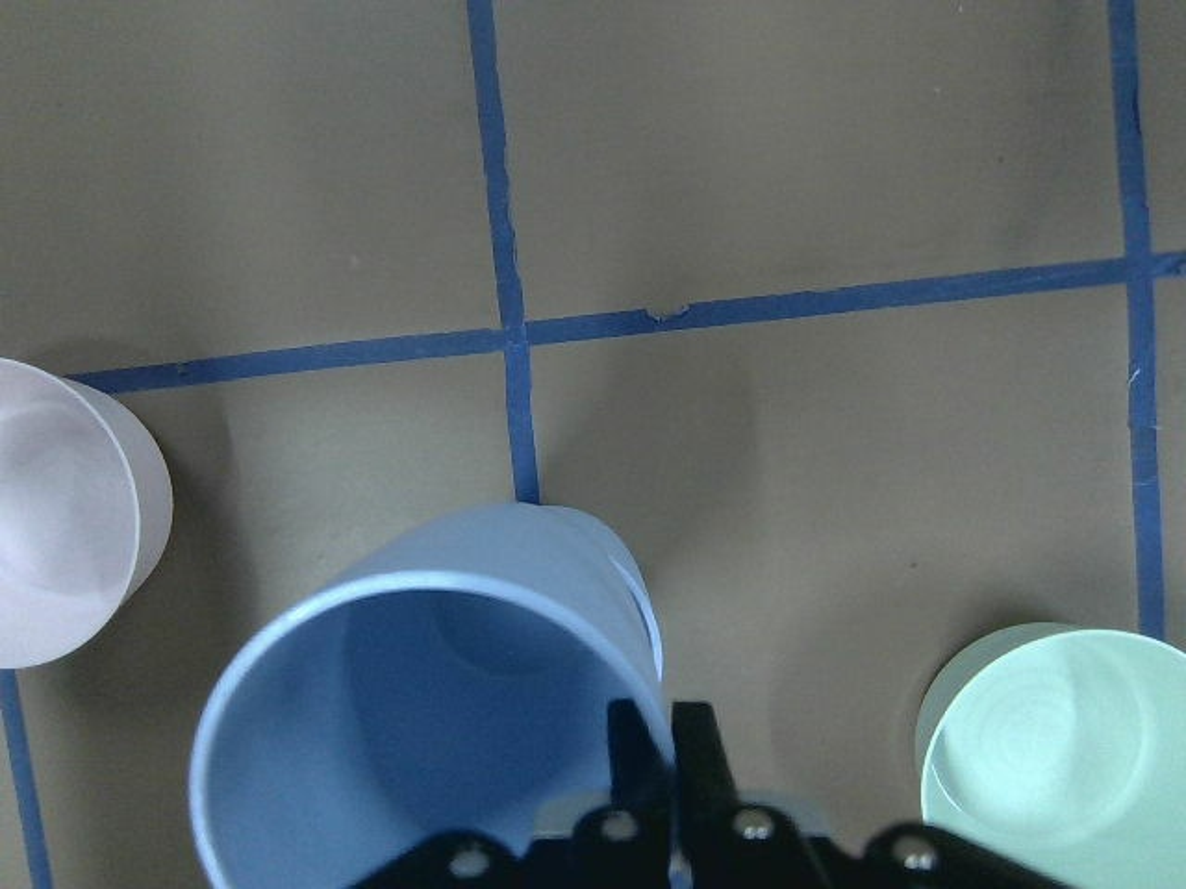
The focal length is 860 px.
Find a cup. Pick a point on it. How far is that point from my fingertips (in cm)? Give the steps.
Where the fingertips would meet: pixel (660, 757), depth ≈ 16.0 cm
Cup: pixel (84, 476), depth ≈ 35.0 cm
Ahead = object depth − fingertip depth = 35.0 − 16.0 = 19.0 cm
Right of the fingertips ≈ -22.0 cm
Down from the fingertips ≈ -4.6 cm
Distance = √(ahead² + right² + down²) = √(19.0² + (-22.0)² + (-4.6)²) = 29.4 cm
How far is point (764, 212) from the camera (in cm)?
33.5
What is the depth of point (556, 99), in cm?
33.4
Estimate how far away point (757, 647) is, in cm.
35.2
